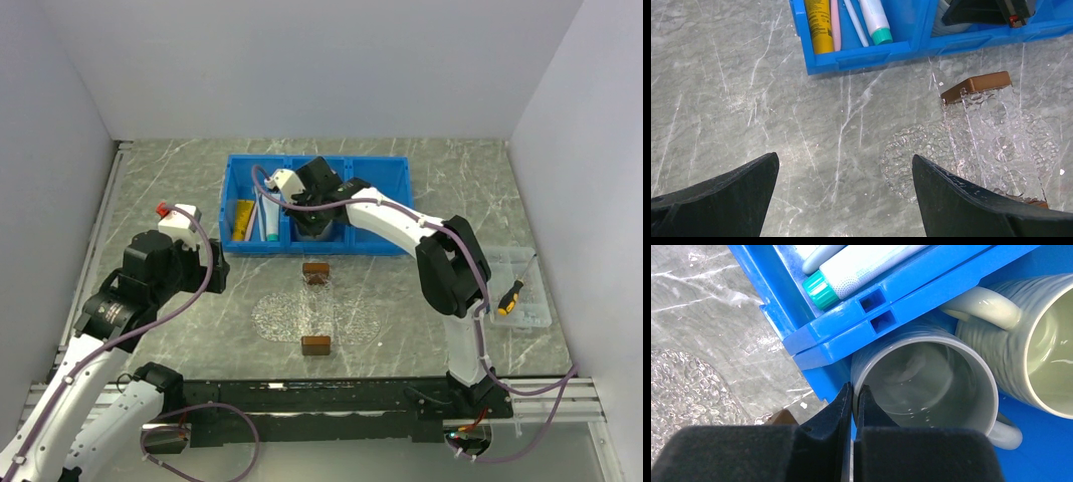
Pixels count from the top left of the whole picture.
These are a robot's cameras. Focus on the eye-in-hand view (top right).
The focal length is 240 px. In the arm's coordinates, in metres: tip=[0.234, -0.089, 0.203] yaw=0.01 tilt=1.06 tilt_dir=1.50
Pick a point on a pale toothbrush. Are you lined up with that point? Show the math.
Pale toothbrush: pixel (855, 24)
Spot straight below the gripper: (831, 166)
Error right in the picture ~ 0.030 m
Error up in the picture ~ 0.212 m
Picture right, in the arm's axes = (cos(yaw), sin(yaw)) = (cos(0.01), sin(0.01)) = (1.000, 0.010)
Picture up, in the arm's axes = (-sin(yaw), cos(yaw)) = (-0.010, 1.000)
Move = error right * picture right + error up * picture up = 0.030 * (1.000, 0.010) + 0.212 * (-0.010, 1.000) = (0.028, 0.212) m
Goal = tip + move = (0.234, -0.089) + (0.028, 0.212) = (0.262, 0.123) m
Length of the move = sqrt(0.028**2 + 0.212**2) = 0.214 m
Lined up (within 0.02 m)? 0.214 >= 0.02, so no
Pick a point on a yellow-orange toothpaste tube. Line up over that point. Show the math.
Yellow-orange toothpaste tube: pixel (818, 24)
Spot straight below the gripper: (831, 166)
Error right in the picture ~ -0.024 m
Error up in the picture ~ 0.197 m
Picture right, in the arm's axes = (cos(yaw), sin(yaw)) = (cos(0.01), sin(0.01)) = (1.000, 0.010)
Picture up, in the arm's axes = (-sin(yaw), cos(yaw)) = (-0.010, 1.000)
Move = error right * picture right + error up * picture up = -0.024 * (1.000, 0.010) + 0.197 * (-0.010, 1.000) = (-0.026, 0.197) m
Goal = tip + move = (0.234, -0.089) + (-0.026, 0.197) = (0.208, 0.108) m
Length of the move = sqrt((-0.026)**2 + 0.197**2) = 0.199 m
Already lined up (within 0.02 m)? 0.199 >= 0.02, so no
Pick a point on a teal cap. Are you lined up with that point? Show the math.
Teal cap: pixel (882, 36)
Spot straight below the gripper: (831, 166)
Error right in the picture ~ 0.066 m
Error up in the picture ~ 0.183 m
Picture right, in the arm's axes = (cos(yaw), sin(yaw)) = (cos(0.01), sin(0.01)) = (1.000, 0.010)
Picture up, in the arm's axes = (-sin(yaw), cos(yaw)) = (-0.010, 1.000)
Move = error right * picture right + error up * picture up = 0.066 * (1.000, 0.010) + 0.183 * (-0.010, 1.000) = (0.064, 0.184) m
Goal = tip + move = (0.234, -0.089) + (0.064, 0.184) = (0.298, 0.095) m
Length of the move = sqrt(0.064**2 + 0.184**2) = 0.195 m
Lined up (within 0.02 m)? 0.195 >= 0.02, so no
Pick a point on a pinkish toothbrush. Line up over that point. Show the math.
Pinkish toothbrush: pixel (835, 24)
Spot straight below the gripper: (831, 166)
Error right in the picture ~ 0.000 m
Error up in the picture ~ 0.211 m
Picture right, in the arm's axes = (cos(yaw), sin(yaw)) = (cos(0.01), sin(0.01)) = (1.000, 0.010)
Picture up, in the arm's axes = (-sin(yaw), cos(yaw)) = (-0.010, 1.000)
Move = error right * picture right + error up * picture up = 0.000 * (1.000, 0.010) + 0.211 * (-0.010, 1.000) = (-0.002, 0.211) m
Goal = tip + move = (0.234, -0.089) + (-0.002, 0.211) = (0.232, 0.122) m
Length of the move = sqrt((-0.002)**2 + 0.211**2) = 0.211 m
Already lined up (within 0.02 m)? 0.211 >= 0.02, so no
